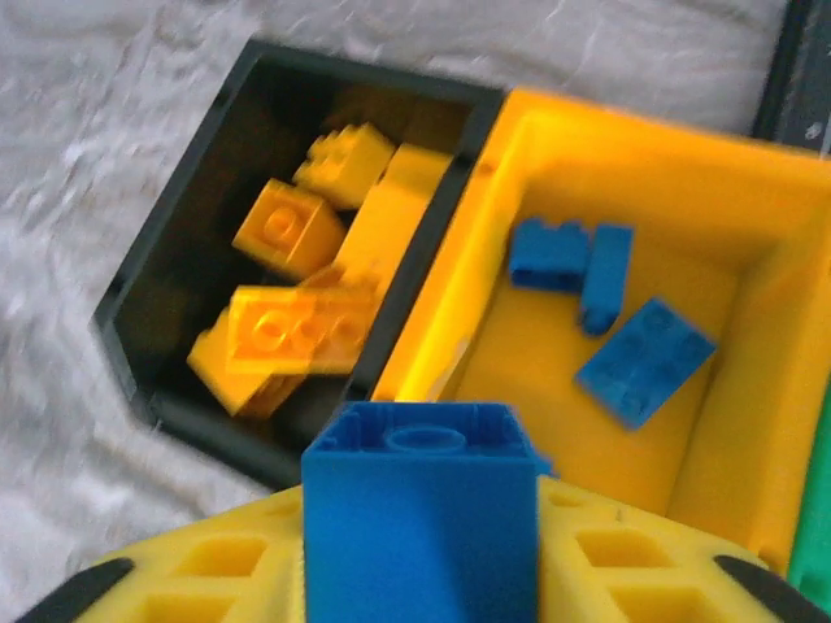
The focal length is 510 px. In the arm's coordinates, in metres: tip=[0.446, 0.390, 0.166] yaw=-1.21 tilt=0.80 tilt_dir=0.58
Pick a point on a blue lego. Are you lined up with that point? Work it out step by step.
Blue lego: at (421, 545)
Going straight down, the gripper lands at: (423, 504)
Offset right in the image ≈ 0.006 m
Offset up in the image ≈ -0.004 m
Image right, in the arm's axes = (cos(yaw), sin(yaw)) = (cos(-1.21), sin(-1.21)) = (0.353, -0.936)
Image up, in the arm's axes = (-sin(yaw), cos(yaw)) = (0.936, 0.353)
Move = offset right × image right + offset up × image up = 0.006 × (0.353, -0.936) + (-0.004) × (0.936, 0.353) = (-0.002, -0.007) m
Target = tip + move = (0.446, 0.390) + (-0.002, -0.007) = (0.444, 0.383) m
Distance to move = √((-0.002)² + (-0.007)²) = 0.007 m
Lined up (within 0.02 m)? 0.007 < 0.02, so yes
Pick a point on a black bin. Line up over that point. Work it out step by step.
Black bin: at (144, 280)
Going straight down, the gripper lands at: (423, 504)
Offset right in the image ≈ -0.128 m
Offset up in the image ≈ 0.085 m
Image right, in the arm's axes = (cos(yaw), sin(yaw)) = (cos(-1.21), sin(-1.21)) = (0.353, -0.936)
Image up, in the arm's axes = (-sin(yaw), cos(yaw)) = (0.936, 0.353)
Move = offset right × image right + offset up × image up = -0.128 × (0.353, -0.936) + 0.085 × (0.936, 0.353) = (0.034, 0.150) m
Target = tip + move = (0.446, 0.390) + (0.034, 0.150) = (0.480, 0.540) m
Distance to move = √(0.034² + 0.150²) = 0.154 m
Lined up to begin with (within 0.02 m)? 0.154 ≥ 0.02, so no
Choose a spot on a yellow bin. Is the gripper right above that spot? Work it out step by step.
Yellow bin: at (727, 196)
Going straight down, the gripper lands at: (423, 504)
Offset right in the image ≈ 0.095 m
Offset up in the image ≈ 0.098 m
Image right, in the arm's axes = (cos(yaw), sin(yaw)) = (cos(-1.21), sin(-1.21)) = (0.353, -0.936)
Image up, in the arm's axes = (-sin(yaw), cos(yaw)) = (0.936, 0.353)
Move = offset right × image right + offset up × image up = 0.095 × (0.353, -0.936) + 0.098 × (0.936, 0.353) = (0.125, -0.054) m
Target = tip + move = (0.446, 0.390) + (0.125, -0.054) = (0.571, 0.336) m
Distance to move = √(0.125² + (-0.054)²) = 0.136 m
Lined up (within 0.02 m)? 0.136 ≥ 0.02, so no
